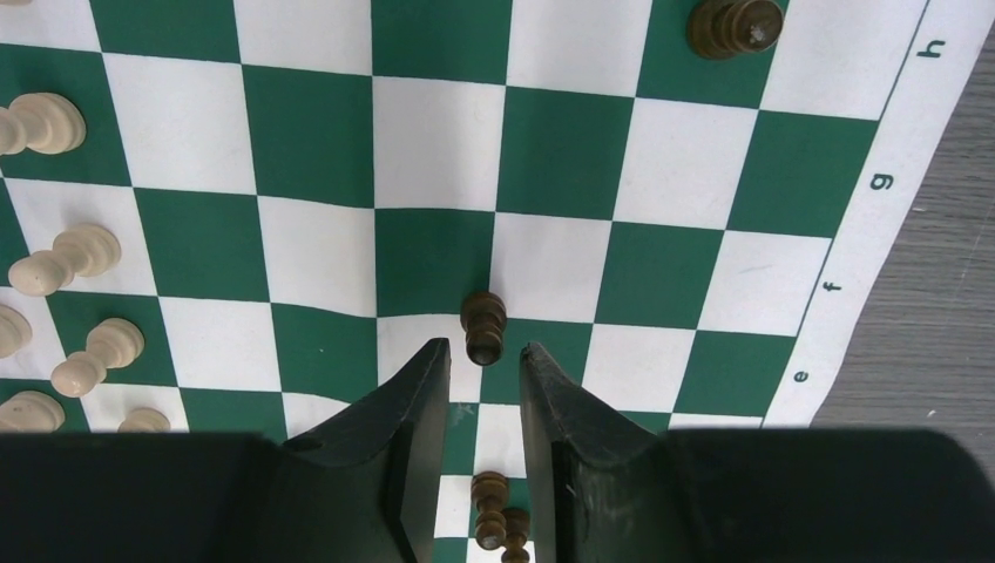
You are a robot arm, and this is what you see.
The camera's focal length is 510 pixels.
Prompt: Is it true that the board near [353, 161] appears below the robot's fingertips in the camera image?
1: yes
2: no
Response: 2

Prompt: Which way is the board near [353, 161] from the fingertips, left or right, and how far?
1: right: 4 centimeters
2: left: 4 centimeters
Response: 2

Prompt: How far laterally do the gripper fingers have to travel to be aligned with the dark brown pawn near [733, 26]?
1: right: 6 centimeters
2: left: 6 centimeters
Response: 1

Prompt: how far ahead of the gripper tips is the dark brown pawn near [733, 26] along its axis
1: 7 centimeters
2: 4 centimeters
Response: 2

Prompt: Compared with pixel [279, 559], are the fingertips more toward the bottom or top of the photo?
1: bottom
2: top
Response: 2

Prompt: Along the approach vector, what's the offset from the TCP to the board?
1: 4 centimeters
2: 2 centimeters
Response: 1

